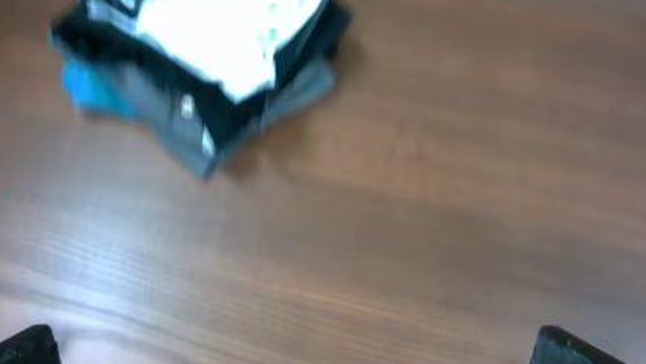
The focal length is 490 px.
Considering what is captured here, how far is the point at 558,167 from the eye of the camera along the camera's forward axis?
2.054 feet

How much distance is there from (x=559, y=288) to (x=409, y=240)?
0.571 feet

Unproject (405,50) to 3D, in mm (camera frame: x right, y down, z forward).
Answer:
(114, -184, 682)

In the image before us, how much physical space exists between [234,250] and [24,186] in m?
0.248

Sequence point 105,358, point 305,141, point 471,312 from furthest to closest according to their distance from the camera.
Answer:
point 305,141
point 471,312
point 105,358

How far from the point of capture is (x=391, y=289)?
528 millimetres

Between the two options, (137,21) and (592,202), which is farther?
(592,202)

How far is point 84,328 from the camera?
1.545ft

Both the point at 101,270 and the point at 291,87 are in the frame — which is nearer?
the point at 101,270

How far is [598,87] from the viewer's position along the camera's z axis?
2.276 feet

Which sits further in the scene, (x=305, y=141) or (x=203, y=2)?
(x=305, y=141)

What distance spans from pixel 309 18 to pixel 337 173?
0.181 meters

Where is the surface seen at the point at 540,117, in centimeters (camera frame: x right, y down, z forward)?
(28.8, -8.6, 65.8)

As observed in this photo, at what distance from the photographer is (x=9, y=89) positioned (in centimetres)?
57.8

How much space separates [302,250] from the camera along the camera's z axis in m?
0.535

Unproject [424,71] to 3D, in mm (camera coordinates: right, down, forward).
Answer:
(138, -151, 669)

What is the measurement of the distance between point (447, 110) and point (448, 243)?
185 mm

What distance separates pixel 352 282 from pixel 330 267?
1.13 inches

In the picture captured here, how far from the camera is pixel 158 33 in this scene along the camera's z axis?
46.7 cm

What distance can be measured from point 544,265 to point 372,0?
0.433 metres

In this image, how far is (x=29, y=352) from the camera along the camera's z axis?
8.2 cm

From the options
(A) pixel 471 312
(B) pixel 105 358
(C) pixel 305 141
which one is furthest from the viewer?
(C) pixel 305 141

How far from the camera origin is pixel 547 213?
59.4 cm
